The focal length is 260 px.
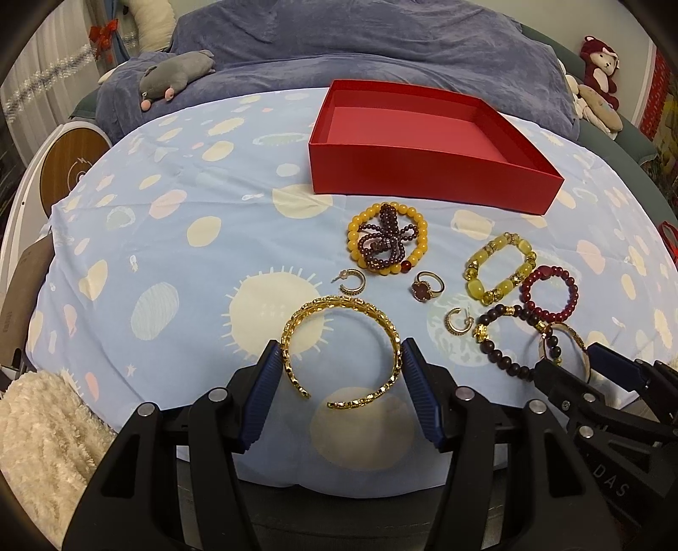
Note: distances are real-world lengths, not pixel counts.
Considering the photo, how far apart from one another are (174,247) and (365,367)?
17.8 centimetres

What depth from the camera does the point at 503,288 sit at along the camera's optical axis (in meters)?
0.157

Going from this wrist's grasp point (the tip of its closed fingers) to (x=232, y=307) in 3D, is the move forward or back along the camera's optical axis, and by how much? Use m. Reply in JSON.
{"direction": "forward", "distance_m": 0.026}

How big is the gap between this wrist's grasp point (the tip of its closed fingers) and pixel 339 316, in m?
0.025

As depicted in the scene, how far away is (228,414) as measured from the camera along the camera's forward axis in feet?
0.226

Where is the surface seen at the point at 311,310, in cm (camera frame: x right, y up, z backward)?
(-1.5, -1.9, -14.2)

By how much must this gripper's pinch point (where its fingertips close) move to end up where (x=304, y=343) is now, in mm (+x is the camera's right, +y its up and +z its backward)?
(-20, -4, -13)

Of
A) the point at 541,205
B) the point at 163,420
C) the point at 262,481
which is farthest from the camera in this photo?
the point at 541,205

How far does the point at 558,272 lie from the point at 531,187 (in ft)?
0.266

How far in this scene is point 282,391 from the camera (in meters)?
0.127

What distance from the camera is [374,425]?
0.116 m

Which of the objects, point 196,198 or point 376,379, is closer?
point 376,379

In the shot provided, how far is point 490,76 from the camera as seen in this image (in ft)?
2.625

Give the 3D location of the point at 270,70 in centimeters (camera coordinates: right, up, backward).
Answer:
(-27.0, 80.6, -77.2)

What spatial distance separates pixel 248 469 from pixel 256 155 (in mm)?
292

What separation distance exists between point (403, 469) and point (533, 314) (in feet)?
0.440

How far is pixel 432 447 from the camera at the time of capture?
0.351 feet

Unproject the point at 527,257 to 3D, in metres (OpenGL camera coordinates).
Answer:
(0.157, 0.014, -0.176)

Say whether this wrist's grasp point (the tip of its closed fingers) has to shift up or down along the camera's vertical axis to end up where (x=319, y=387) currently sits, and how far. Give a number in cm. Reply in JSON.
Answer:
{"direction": "down", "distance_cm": 2.5}

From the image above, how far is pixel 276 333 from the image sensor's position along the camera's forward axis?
147mm

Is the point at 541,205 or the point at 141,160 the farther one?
the point at 141,160

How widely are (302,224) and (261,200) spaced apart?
0.167 feet

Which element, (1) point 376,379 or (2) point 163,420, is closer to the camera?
(2) point 163,420

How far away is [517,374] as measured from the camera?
12.5 cm

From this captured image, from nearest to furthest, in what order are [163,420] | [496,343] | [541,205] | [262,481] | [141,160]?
[163,420]
[262,481]
[496,343]
[541,205]
[141,160]

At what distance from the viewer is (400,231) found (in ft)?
0.600

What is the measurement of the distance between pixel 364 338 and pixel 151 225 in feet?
0.737
